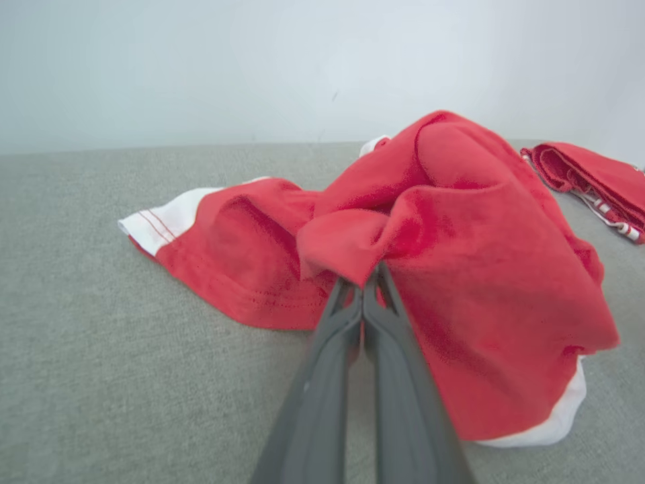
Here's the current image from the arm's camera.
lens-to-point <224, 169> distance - 28.2 centimetres
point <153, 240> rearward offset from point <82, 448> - 5.8 centimetres
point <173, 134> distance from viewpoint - 43.9 centimetres
